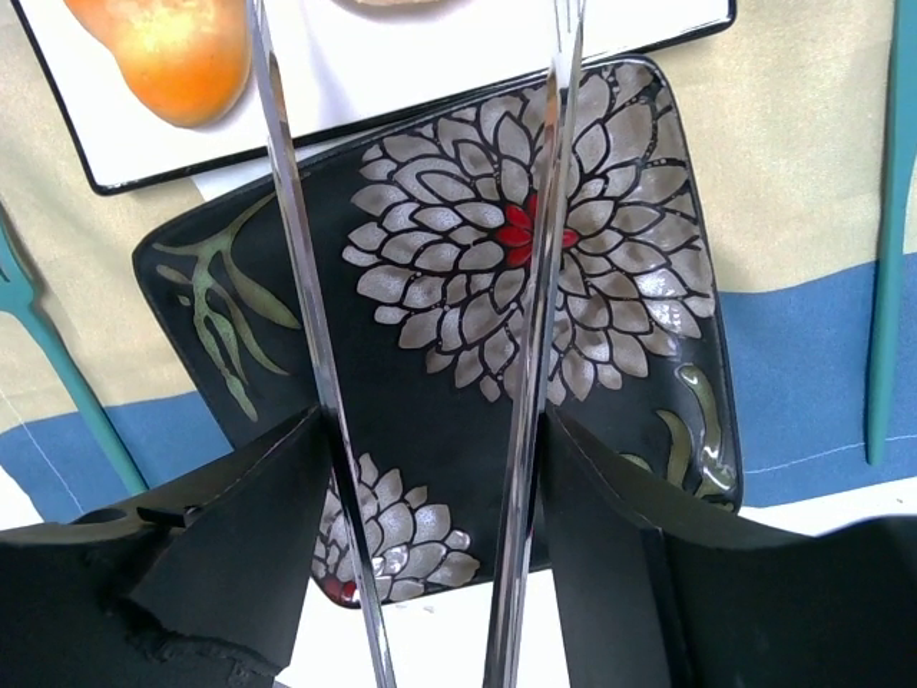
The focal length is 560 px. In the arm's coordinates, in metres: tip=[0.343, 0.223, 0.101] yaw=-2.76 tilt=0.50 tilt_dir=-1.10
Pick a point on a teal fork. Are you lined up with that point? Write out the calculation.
Teal fork: at (17, 290)
Going straight down, the gripper lands at: (453, 318)
Offset right in the picture: about -0.177 m
Offset up in the picture: about 0.008 m
Picture right, in the arm's axes = (cos(yaw), sin(yaw)) = (cos(-2.76), sin(-2.76)) = (-0.928, -0.372)
Picture up, in the arm's axes = (-sin(yaw), cos(yaw)) = (0.372, -0.928)
Move = offset right * picture right + offset up * picture up = -0.177 * (-0.928, -0.372) + 0.008 * (0.372, -0.928) = (0.167, 0.058) m
Target = tip + move = (0.343, 0.223) + (0.167, 0.058) = (0.510, 0.281) m
Length of the move = sqrt(0.167^2 + 0.058^2) = 0.177 m
Lined up (within 0.02 m)? 0.177 >= 0.02, so no
